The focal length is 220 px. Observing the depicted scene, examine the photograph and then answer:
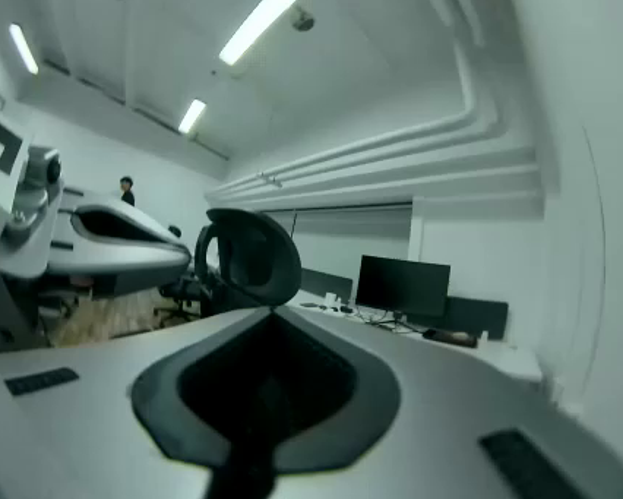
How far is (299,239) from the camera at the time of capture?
9.888 feet

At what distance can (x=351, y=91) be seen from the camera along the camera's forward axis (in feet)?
7.492

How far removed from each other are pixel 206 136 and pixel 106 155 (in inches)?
84.69

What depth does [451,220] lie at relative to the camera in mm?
1606

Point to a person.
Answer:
[126, 188]

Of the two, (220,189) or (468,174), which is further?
(220,189)

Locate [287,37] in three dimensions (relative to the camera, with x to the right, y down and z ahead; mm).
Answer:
(-163, -2189, 1645)

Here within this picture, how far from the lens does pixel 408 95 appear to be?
5.982ft

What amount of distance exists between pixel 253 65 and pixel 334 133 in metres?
1.361

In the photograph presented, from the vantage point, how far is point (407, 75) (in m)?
1.817

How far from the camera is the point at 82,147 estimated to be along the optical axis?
2.447m

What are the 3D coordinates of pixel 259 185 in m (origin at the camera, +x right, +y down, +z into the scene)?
(-0.747, -0.930, 3.048)

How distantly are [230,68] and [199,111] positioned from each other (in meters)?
0.784

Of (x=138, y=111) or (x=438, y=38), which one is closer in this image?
(x=438, y=38)

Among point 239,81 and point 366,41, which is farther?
point 239,81

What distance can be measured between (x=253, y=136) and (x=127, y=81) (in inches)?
100.60

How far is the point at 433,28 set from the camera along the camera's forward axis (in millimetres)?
1279

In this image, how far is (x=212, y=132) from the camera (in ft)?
12.304
